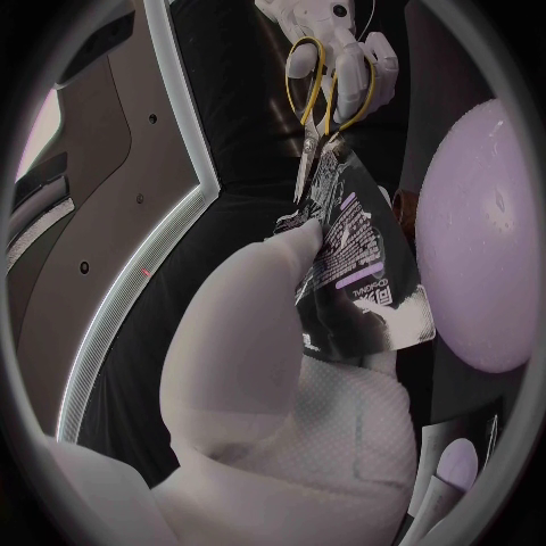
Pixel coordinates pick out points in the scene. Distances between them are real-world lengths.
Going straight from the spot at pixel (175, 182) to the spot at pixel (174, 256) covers 21.6 inches.
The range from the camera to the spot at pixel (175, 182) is 45.2 inches.
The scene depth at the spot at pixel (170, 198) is 45.3 inches.
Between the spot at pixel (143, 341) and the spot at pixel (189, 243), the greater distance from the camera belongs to the spot at pixel (189, 243).
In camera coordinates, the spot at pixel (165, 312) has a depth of 35.4 inches.
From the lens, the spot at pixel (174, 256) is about 47.9 inches away.
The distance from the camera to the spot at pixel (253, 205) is 49.9 inches.
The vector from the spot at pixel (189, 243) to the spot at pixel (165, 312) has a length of 21.8 inches.
